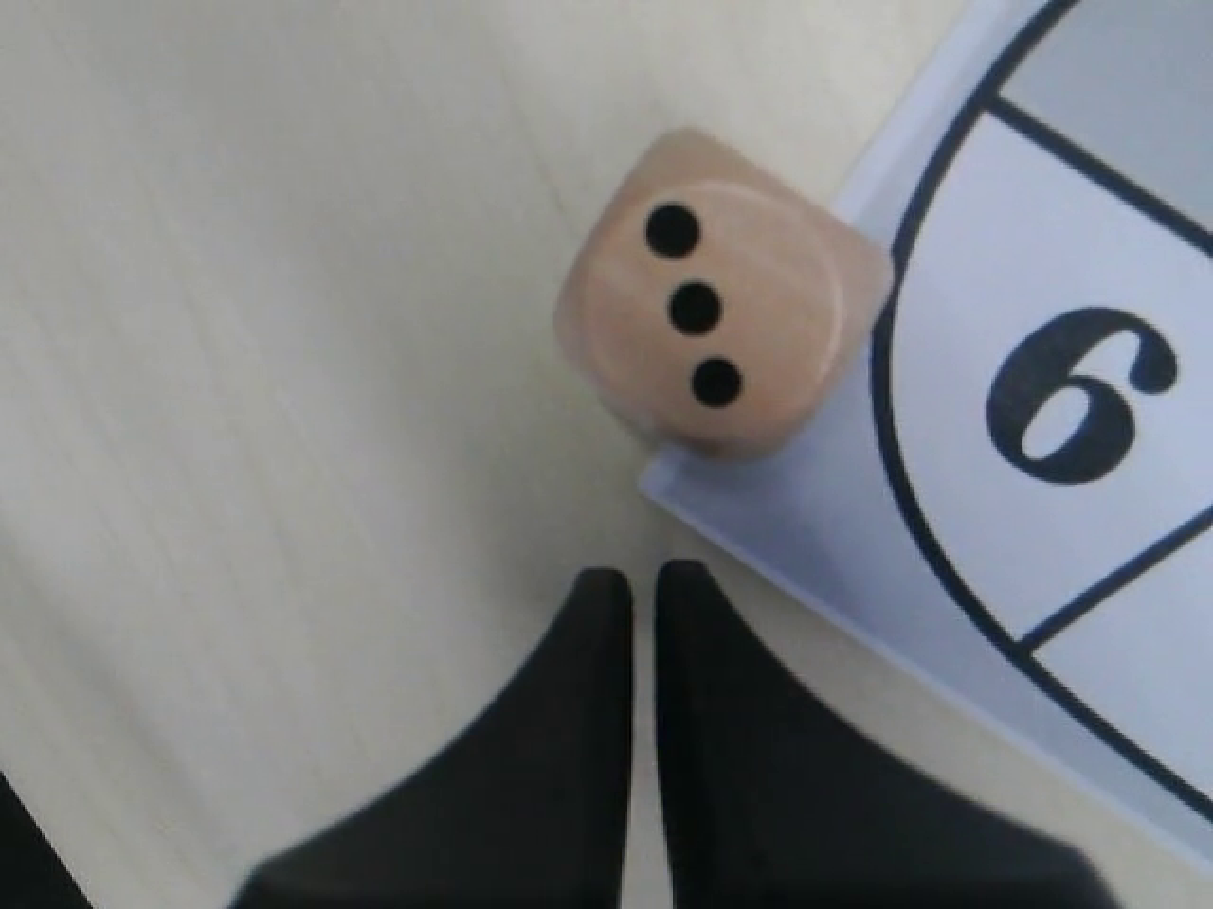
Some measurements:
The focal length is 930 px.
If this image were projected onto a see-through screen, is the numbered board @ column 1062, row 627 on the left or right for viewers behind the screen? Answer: Left
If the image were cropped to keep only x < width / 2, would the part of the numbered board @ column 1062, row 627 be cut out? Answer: Yes
